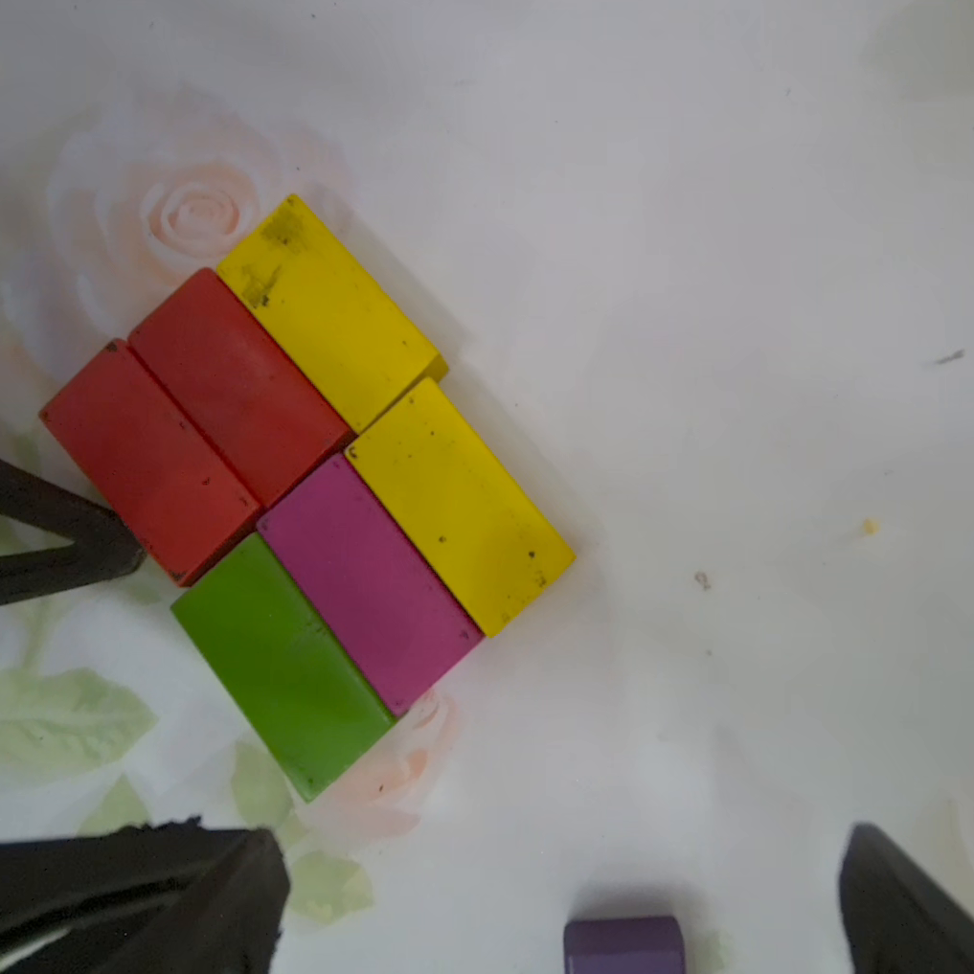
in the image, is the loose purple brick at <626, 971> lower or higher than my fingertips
Lower.
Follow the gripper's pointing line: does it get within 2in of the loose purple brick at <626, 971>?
no
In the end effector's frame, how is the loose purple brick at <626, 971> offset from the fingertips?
0.6in to the right, then 3.2in down, then 1.1in forward.
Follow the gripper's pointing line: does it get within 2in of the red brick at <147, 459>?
no
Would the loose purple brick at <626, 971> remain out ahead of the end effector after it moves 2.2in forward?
no
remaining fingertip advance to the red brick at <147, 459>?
About 3.7in.
